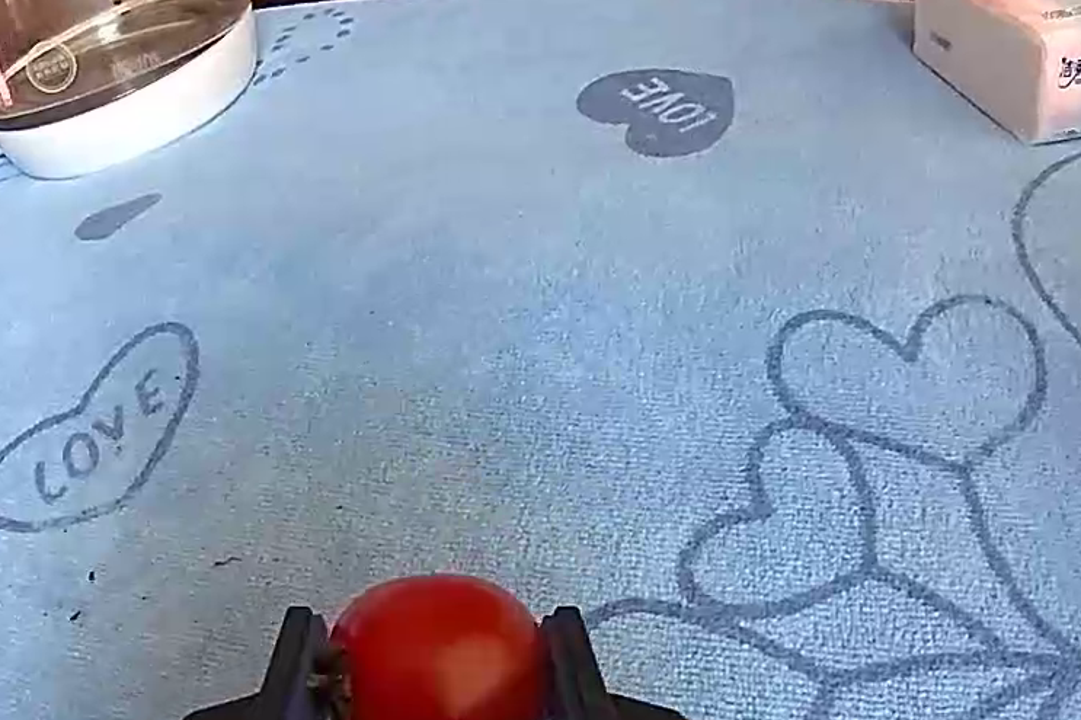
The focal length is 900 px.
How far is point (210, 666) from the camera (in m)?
0.183
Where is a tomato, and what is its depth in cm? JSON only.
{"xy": [447, 664], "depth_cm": 10.7}
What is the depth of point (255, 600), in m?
0.195
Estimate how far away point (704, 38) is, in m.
0.369
